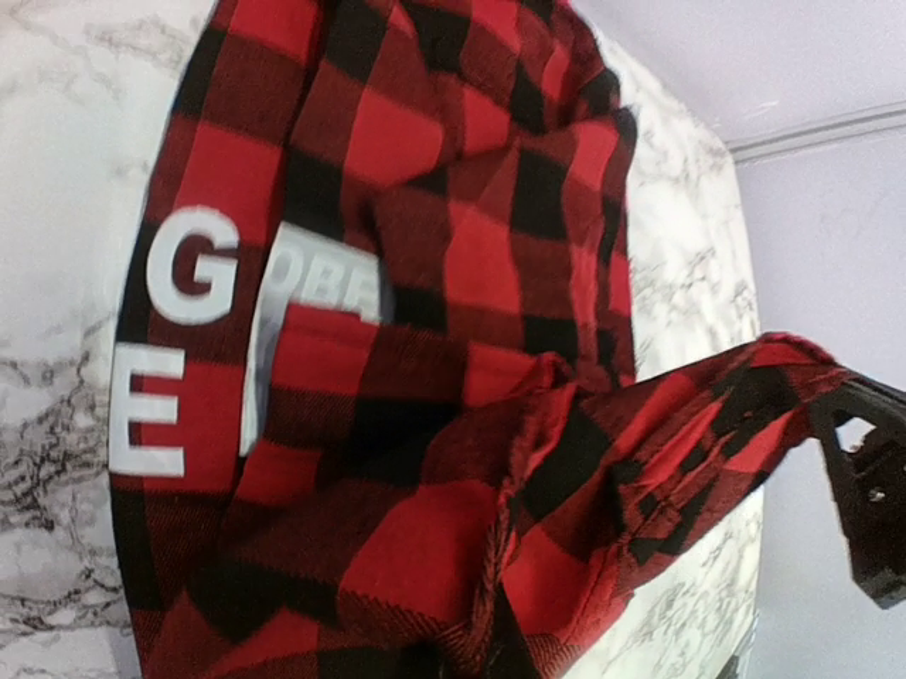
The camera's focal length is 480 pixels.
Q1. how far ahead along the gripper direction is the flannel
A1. approx. 1.8 cm

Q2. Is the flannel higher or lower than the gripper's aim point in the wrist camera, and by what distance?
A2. up 1.4 cm

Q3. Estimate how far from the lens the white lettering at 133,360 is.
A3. approx. 11.3 cm

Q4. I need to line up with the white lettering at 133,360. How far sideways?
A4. left 9.4 cm

